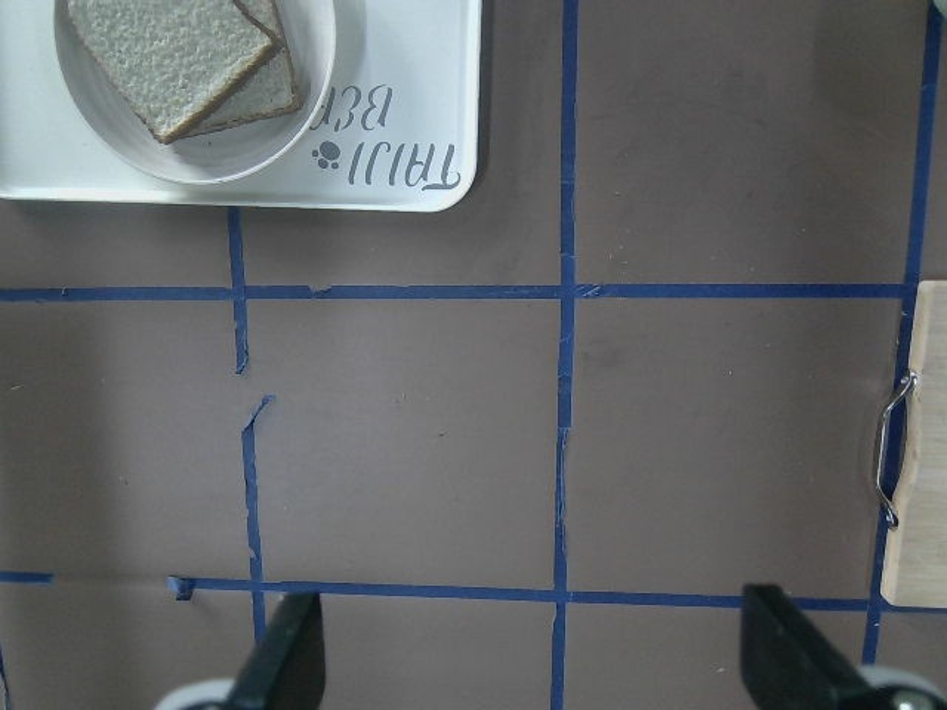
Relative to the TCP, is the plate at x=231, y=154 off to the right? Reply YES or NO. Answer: NO
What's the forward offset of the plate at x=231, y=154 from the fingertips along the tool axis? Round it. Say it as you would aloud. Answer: Thirty-six centimetres
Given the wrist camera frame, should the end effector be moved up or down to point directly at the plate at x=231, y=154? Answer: Up
